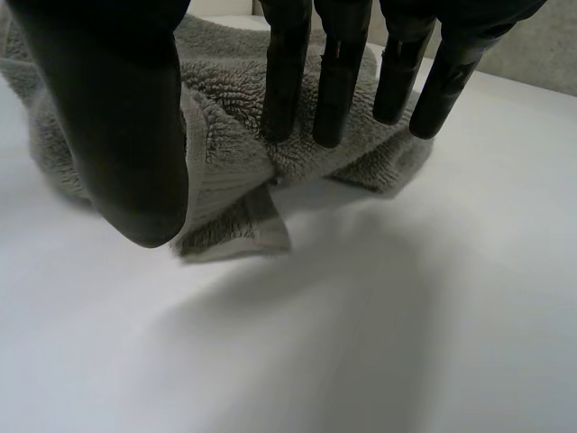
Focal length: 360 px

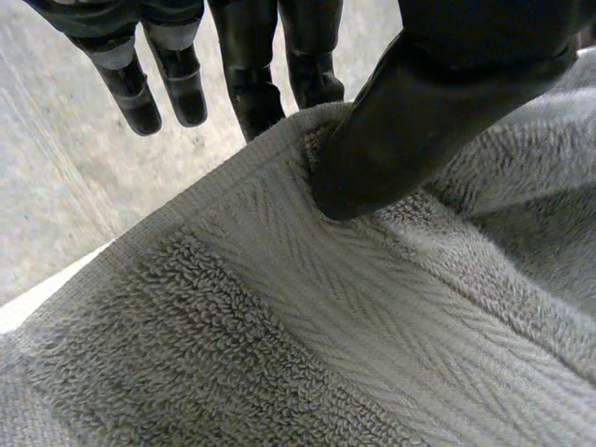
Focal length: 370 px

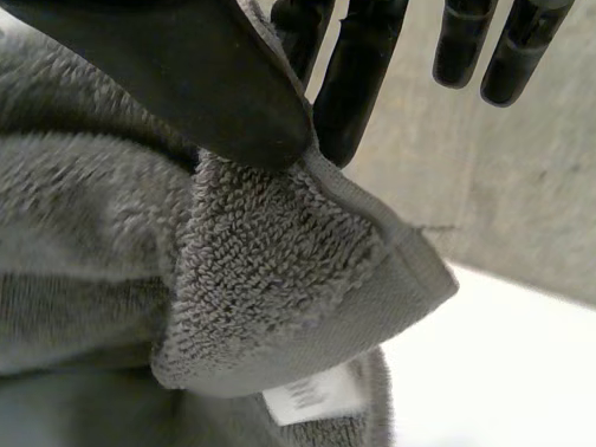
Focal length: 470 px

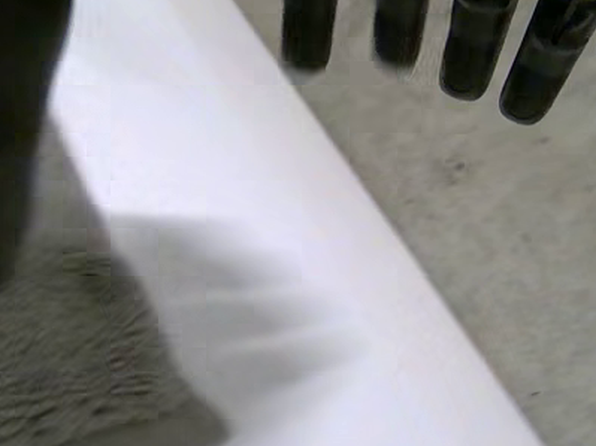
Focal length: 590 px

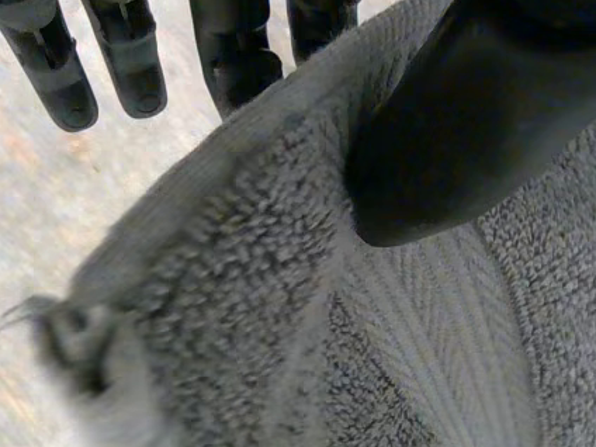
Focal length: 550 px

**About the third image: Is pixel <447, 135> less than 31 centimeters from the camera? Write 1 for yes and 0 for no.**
0

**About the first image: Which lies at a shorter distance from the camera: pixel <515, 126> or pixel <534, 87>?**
Pixel <515, 126> is closest.

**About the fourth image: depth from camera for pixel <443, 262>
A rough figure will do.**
Maybe 50 centimeters.

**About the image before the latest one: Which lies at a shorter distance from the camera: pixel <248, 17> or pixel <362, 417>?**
Pixel <362, 417>, by the look of it.

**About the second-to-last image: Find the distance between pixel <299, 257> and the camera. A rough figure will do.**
Its depth is about 40 centimeters.

